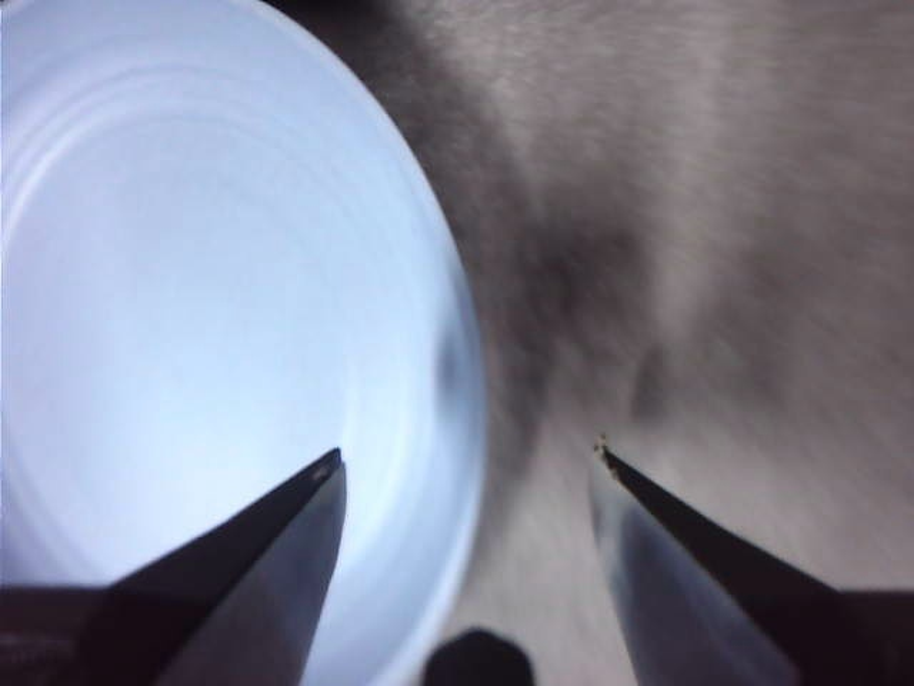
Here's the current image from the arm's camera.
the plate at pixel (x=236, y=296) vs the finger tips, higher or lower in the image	Higher
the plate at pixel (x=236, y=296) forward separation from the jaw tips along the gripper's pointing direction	6.4 centimetres
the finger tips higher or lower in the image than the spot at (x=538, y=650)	Higher
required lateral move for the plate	Left
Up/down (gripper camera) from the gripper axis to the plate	Up
